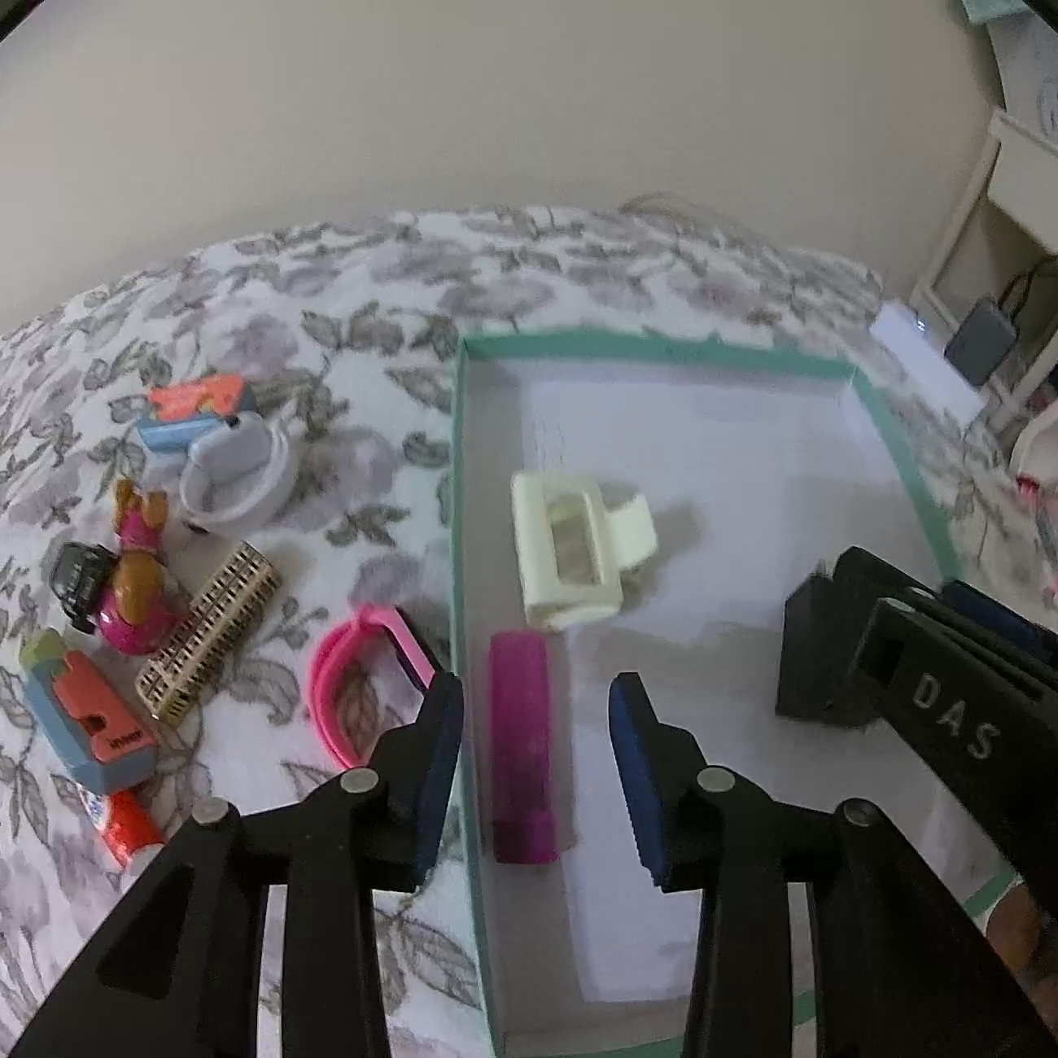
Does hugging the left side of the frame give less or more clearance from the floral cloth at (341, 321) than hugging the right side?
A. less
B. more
A

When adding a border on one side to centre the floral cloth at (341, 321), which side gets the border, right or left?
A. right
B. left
B

